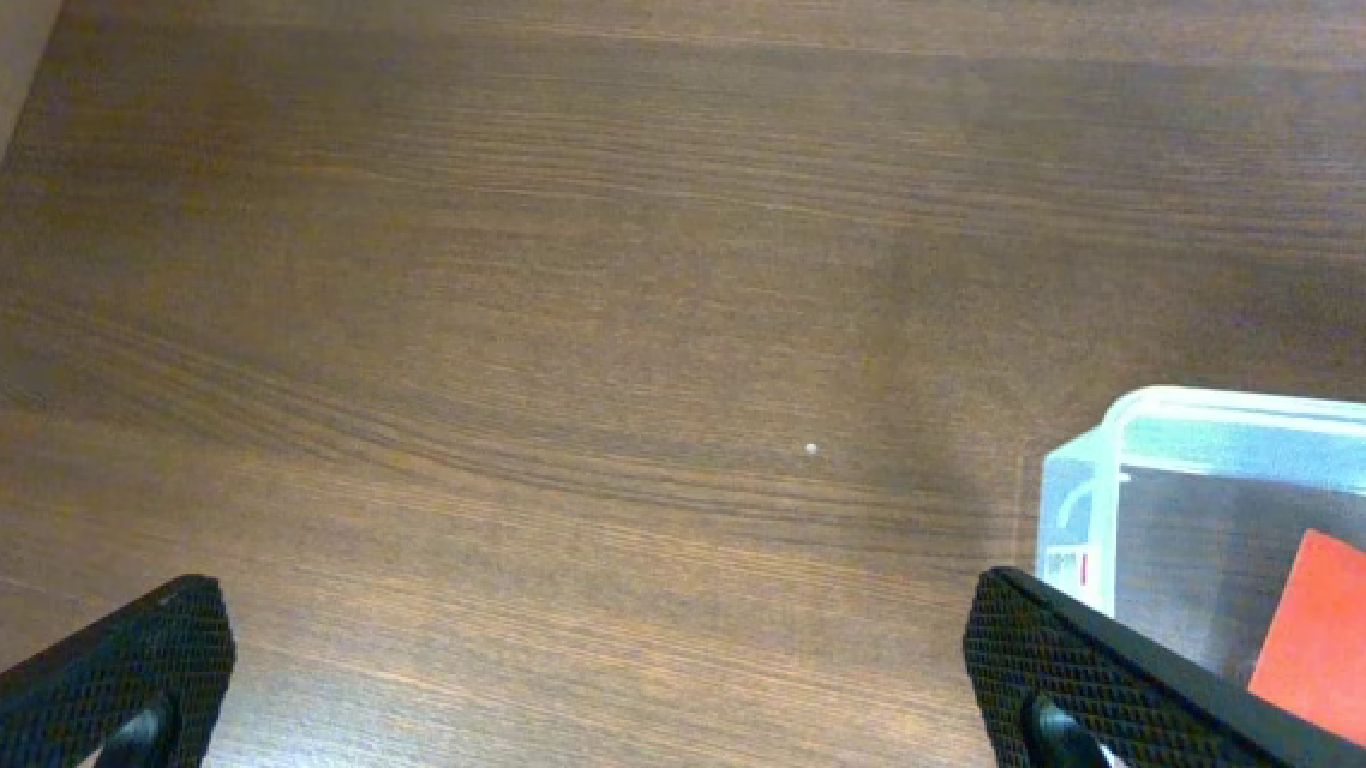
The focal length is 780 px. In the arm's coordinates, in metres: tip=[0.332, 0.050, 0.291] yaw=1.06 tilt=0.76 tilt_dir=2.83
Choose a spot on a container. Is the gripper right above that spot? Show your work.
Container: at (1187, 490)
Where the gripper would land: (714, 582)
Offset right in the picture ~ 0.215 m
Offset up in the picture ~ 0.041 m
Picture right, in the arm's axes = (cos(yaw), sin(yaw)) = (cos(1.06), sin(1.06)) = (0.489, 0.872)
Picture up, in the arm's axes = (-sin(yaw), cos(yaw)) = (-0.872, 0.489)
Move = offset right * picture right + offset up * picture up = 0.215 * (0.489, 0.872) + 0.041 * (-0.872, 0.489) = (0.069, 0.208) m
Goal = tip + move = (0.332, 0.050) + (0.069, 0.208) = (0.401, 0.258) m
Length of the move = sqrt(0.069**2 + 0.208**2) = 0.219 m
Lined up (within 0.02 m)? 0.219 >= 0.02, so no
